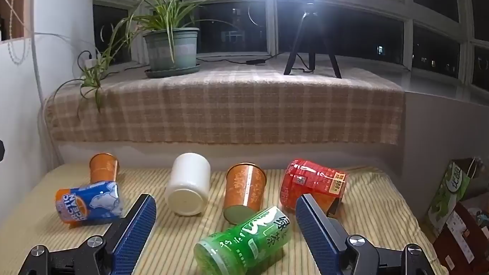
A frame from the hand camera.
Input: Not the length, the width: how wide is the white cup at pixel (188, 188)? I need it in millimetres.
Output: approximately 66 millimetres
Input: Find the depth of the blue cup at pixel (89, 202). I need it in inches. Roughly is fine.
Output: approximately 12 inches
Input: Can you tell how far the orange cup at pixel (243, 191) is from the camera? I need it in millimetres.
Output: approximately 316 millimetres
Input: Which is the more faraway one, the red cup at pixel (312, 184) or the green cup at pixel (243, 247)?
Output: the red cup
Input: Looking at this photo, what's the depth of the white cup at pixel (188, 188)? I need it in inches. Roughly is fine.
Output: approximately 13 inches
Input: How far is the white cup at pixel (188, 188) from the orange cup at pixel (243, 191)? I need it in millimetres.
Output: approximately 82 millimetres
